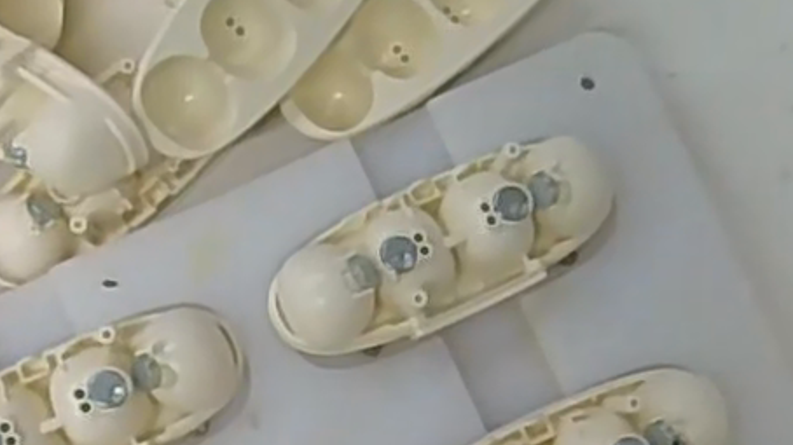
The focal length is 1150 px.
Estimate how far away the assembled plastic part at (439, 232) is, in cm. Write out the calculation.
Opposite edges: (273, 325), (609, 173)
Actual span ≈ 6.4 cm
Span in the image = √((609 − 273)² + (325 − 173)²) = 369 px
Distance from the camera = focal length × actual span ÷ span in the image = 1150 × 6.4 ÷ 369 = 19.9 cm
